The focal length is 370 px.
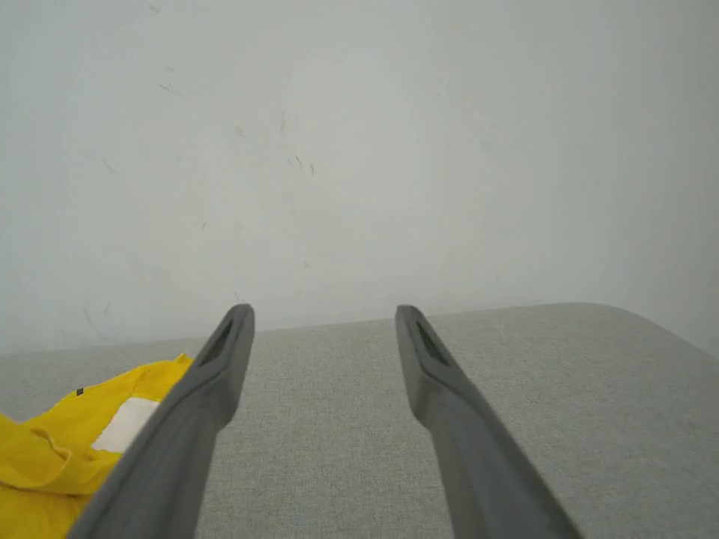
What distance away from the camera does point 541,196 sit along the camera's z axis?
23.94 inches

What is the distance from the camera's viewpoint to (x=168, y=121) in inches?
19.83

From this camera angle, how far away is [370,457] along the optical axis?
0.28 meters

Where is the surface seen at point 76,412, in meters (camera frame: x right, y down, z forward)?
(-0.231, 0.118, 0.281)

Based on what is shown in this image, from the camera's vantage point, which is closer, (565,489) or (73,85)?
(565,489)

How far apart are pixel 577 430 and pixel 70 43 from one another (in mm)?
725

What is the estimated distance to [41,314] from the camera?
59.4cm

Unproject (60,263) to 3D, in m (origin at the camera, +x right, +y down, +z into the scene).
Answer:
(-0.492, -0.009, 0.564)

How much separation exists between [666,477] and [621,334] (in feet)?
0.74

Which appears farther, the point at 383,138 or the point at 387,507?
the point at 383,138

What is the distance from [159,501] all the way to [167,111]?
56.7 centimetres

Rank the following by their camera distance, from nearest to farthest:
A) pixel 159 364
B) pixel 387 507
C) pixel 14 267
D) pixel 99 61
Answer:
pixel 387 507 → pixel 159 364 → pixel 99 61 → pixel 14 267

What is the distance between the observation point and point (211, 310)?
623 millimetres

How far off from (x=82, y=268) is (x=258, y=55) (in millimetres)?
440

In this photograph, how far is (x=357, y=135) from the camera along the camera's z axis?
1.776 ft

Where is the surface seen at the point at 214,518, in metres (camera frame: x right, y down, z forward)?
(-0.094, 0.163, 0.233)

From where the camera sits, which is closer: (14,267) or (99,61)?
(99,61)

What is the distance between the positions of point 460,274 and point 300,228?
0.28 meters

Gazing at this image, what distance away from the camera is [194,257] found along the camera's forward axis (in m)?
0.58

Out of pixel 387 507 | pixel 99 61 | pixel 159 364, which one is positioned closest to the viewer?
pixel 387 507

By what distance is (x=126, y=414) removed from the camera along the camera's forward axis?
0.910 feet

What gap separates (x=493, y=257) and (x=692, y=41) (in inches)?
16.24

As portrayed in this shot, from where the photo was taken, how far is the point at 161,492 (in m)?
0.06
